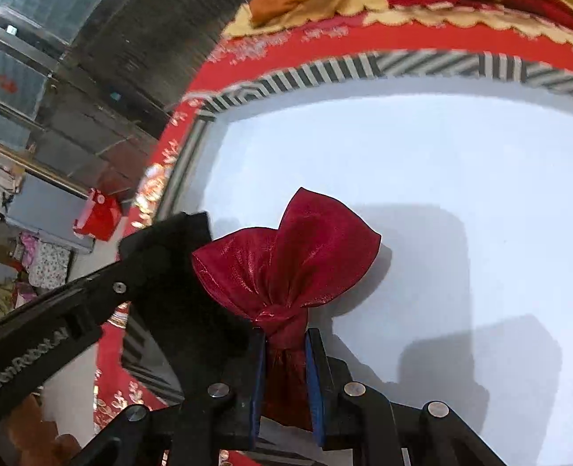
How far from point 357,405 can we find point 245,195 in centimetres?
15.7

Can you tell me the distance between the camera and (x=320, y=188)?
6.45 inches

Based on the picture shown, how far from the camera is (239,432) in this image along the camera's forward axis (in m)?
0.06

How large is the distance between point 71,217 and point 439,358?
2841mm

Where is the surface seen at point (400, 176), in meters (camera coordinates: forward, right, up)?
(0.142, 0.064, 0.033)

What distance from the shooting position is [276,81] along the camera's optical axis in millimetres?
182

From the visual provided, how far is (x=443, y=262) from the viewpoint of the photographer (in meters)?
0.12

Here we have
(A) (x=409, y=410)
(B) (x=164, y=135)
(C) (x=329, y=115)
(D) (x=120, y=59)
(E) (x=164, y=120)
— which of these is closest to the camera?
(A) (x=409, y=410)

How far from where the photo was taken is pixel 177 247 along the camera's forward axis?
0.490 ft

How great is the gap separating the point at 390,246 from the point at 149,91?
104.8cm

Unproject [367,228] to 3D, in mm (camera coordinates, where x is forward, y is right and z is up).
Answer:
(117, 36, 3)

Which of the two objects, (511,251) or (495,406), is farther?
(511,251)

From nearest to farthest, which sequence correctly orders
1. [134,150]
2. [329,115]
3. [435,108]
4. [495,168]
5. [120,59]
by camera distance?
[495,168]
[435,108]
[329,115]
[120,59]
[134,150]

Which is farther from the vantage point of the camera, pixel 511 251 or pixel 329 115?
pixel 329 115

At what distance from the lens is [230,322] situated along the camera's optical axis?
0.14 m

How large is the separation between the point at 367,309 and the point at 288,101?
0.16 meters

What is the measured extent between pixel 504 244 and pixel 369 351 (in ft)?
0.28

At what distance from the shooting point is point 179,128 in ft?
0.91

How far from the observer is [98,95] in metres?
0.77

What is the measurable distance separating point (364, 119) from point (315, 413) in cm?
16.9

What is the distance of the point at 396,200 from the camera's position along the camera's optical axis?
13.8cm

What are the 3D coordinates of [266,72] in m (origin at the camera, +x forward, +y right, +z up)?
(0.258, -0.020, 0.174)

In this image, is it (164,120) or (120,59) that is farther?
(164,120)
